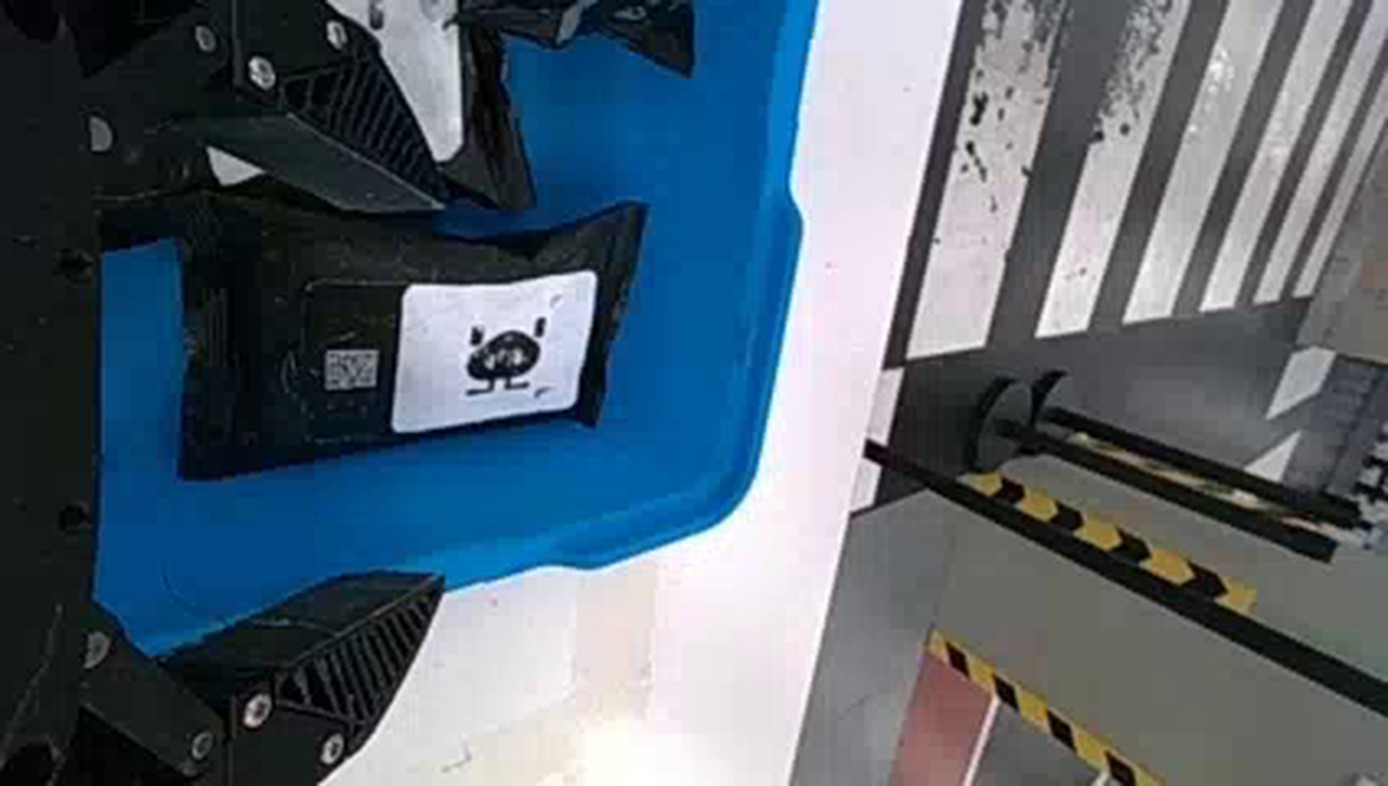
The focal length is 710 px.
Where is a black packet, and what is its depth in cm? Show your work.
Pixel: (384, 335)
Edge pixels: (189, 339), (633, 275)
Apparent size = sqrt((633 - 189)^2 + (339 - 275)^2) = 449 px
Physical size ≈ 13.2 cm
Distance from the camera = focal length * physical size / apparent size = 710 * 13.2 / 449 = 20.9 cm
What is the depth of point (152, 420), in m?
0.20
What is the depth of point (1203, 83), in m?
2.49
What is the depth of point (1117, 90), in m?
2.12
